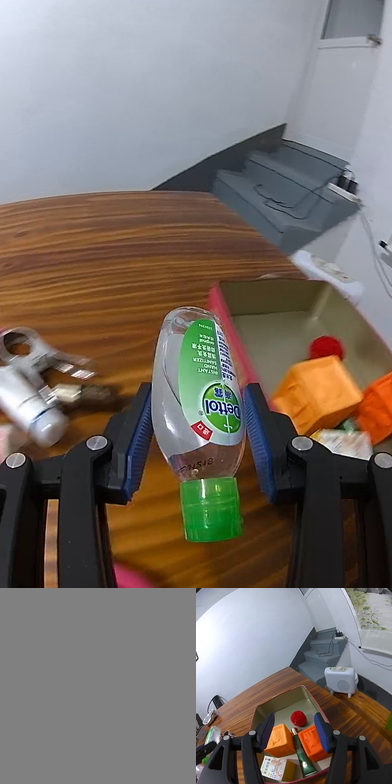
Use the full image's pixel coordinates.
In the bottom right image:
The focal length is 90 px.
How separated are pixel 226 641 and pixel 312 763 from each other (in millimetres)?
2168

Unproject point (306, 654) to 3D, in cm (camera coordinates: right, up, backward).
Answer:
(24.2, 63.0, -180.1)

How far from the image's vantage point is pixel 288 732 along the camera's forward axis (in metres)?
0.177

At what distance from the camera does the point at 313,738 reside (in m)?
0.134

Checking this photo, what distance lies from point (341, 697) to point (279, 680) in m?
0.491

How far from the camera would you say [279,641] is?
167.2cm

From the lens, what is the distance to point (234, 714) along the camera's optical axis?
1.438 feet

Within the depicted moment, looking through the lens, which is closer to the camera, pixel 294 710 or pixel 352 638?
pixel 294 710

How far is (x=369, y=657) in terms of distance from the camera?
745 mm

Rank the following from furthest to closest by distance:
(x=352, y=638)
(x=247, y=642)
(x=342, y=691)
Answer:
1. (x=247, y=642)
2. (x=352, y=638)
3. (x=342, y=691)

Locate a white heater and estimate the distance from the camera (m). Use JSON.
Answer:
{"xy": [341, 680], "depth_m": 0.591}

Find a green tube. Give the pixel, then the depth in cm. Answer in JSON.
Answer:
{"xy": [302, 752], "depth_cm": 14.8}

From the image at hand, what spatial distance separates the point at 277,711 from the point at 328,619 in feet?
5.160

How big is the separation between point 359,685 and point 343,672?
87.2cm

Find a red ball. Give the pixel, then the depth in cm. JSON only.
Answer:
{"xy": [298, 718], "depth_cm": 21.2}

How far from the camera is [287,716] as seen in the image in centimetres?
27.9

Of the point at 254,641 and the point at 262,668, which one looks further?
the point at 262,668

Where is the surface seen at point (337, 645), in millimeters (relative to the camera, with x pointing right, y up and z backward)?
(558, 526, -1031)

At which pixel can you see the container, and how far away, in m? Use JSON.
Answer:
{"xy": [280, 698], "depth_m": 0.300}

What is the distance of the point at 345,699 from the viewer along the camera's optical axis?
628mm

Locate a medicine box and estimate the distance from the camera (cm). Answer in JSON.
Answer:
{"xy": [276, 767], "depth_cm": 10.9}

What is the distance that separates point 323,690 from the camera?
325mm
